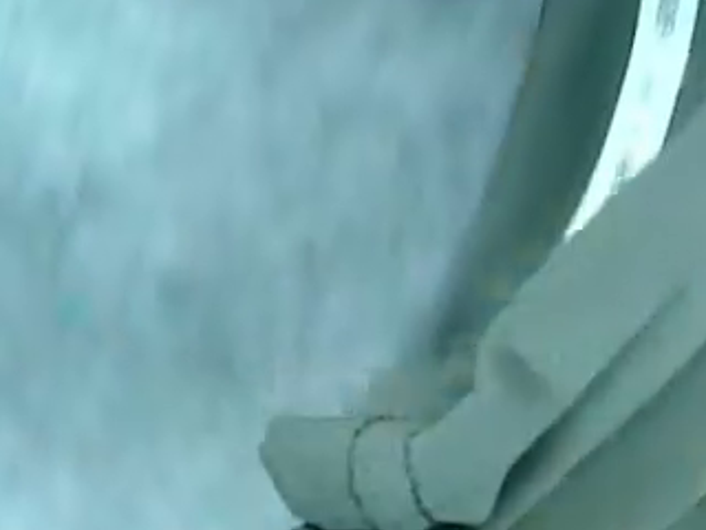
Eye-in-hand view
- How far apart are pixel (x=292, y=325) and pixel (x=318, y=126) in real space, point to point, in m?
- 0.039 m
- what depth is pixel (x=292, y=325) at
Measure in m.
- 0.198 m
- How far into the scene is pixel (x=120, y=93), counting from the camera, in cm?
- 18.6 cm
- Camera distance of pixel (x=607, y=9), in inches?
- 6.3 in
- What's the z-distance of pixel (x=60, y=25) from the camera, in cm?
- 18.3 cm
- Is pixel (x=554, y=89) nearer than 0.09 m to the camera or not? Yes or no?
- no
